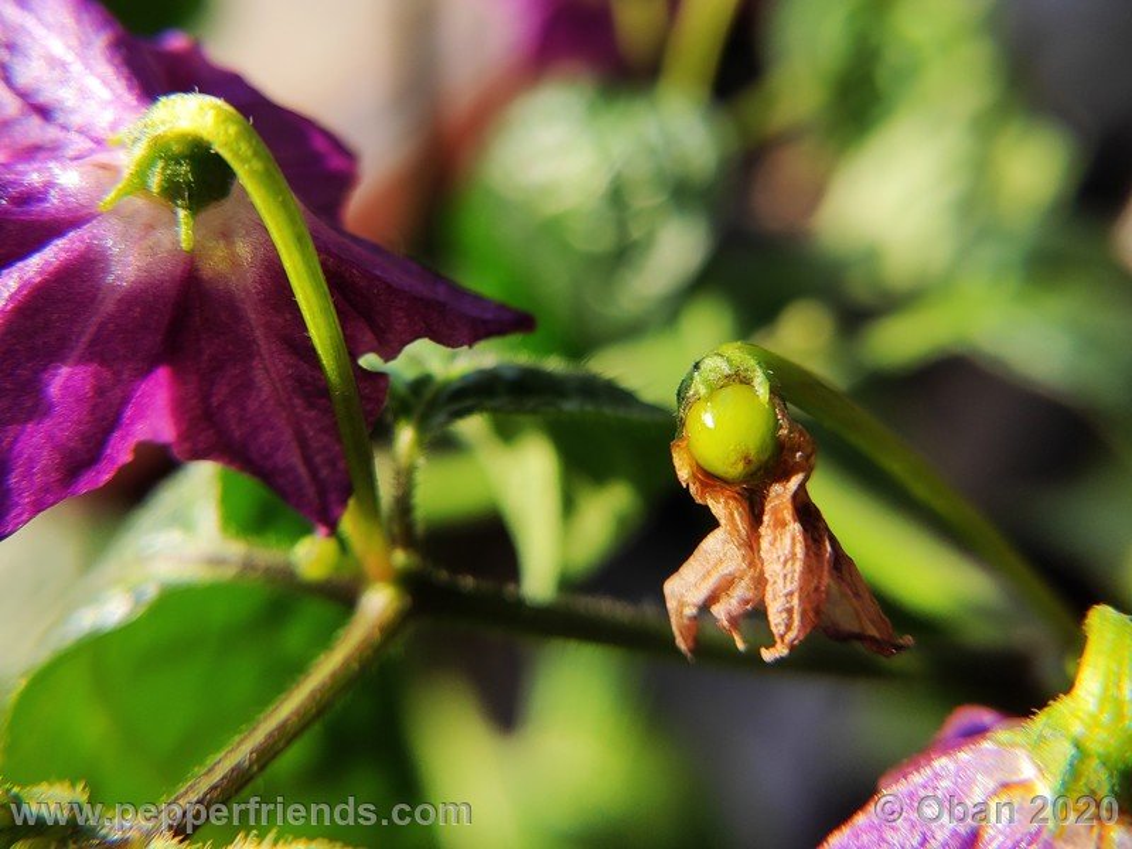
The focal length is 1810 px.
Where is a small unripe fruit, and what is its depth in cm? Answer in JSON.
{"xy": [732, 432], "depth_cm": 5.5}
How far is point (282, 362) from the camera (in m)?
0.064
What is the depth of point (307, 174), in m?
0.070
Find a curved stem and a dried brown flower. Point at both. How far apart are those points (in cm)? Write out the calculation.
Curved stem: at (297, 269), depth ≈ 5.9 cm
Dried brown flower: at (771, 558), depth ≈ 5.6 cm
Offset across the image ≈ 1.8 cm
Depth offset = 5.9 - 5.6 = 0.3 cm
Straight-line distance = √(offset across the image² + depth offset²) = √(1.8² + 0.3²) = 1.8 cm
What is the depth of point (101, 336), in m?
0.062
